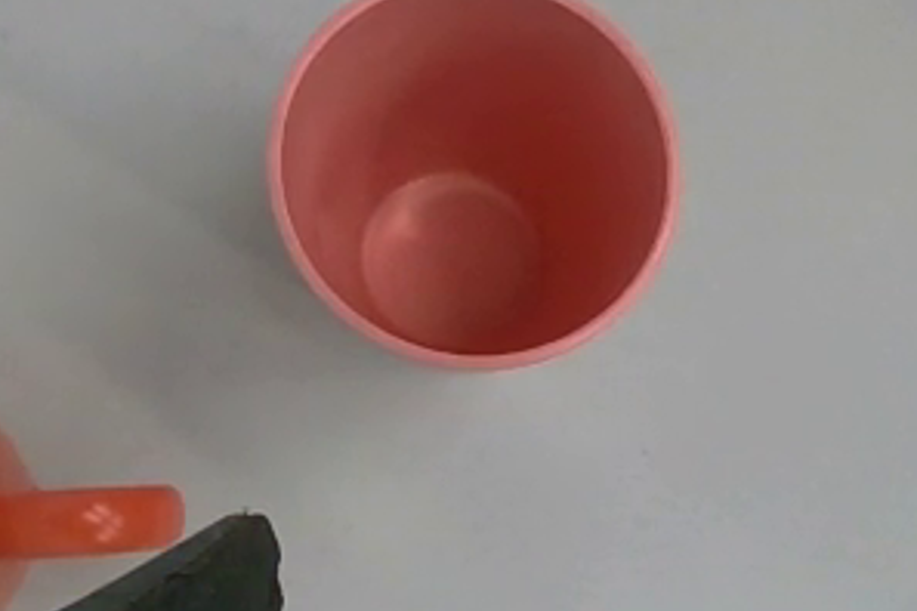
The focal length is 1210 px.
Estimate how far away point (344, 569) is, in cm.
32.1
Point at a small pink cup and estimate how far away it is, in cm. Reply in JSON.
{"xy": [470, 143], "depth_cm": 30.9}
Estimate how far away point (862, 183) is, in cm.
35.6
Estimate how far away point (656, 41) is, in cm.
34.6
